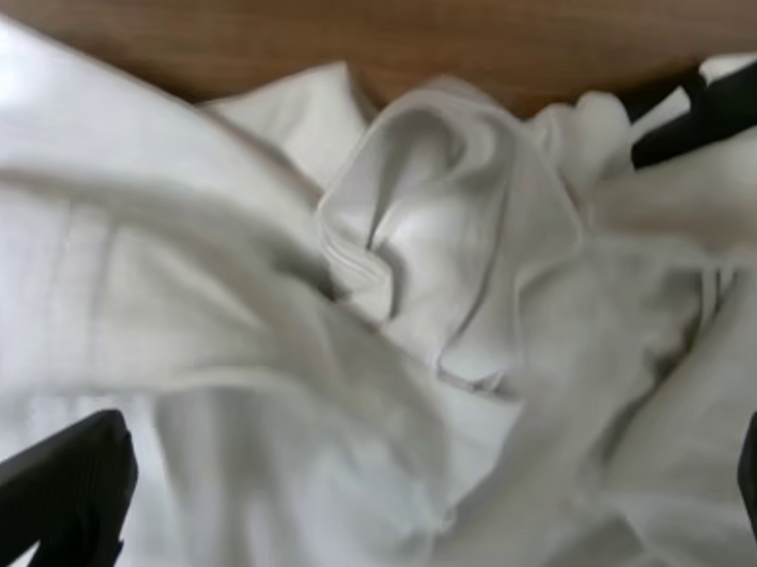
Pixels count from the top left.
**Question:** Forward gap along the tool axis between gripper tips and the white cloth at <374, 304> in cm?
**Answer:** 5.3

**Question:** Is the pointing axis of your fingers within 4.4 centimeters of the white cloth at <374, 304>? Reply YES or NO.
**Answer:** YES

